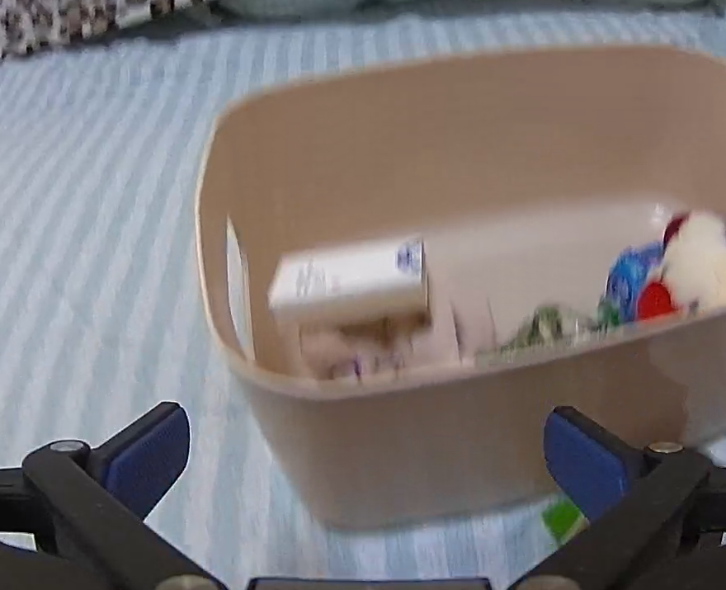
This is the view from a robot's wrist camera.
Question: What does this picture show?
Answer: A gripper's two fingers are in front of an open beige bin holding boxes and a few colourful items, on a striped cloth.

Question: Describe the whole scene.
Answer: An open bin with rounded corners sits on light blue and white striped fabric, with white boxes toward its left end and colourful items, including something fluffy and white with red parts, toward its right. Two black gripper fingers with blue pads reach in from the bottom of the view, and a bit of something green shows beside the right one. A dark and light patterned material is visible at the top left.

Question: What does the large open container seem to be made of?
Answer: Plastic

Question: Judging from the image, how far is the small plush toy seen at (707, 263) from the beige plastic bin seen at (450, 441), in cm? No need to be exact.
Answer: 14 cm

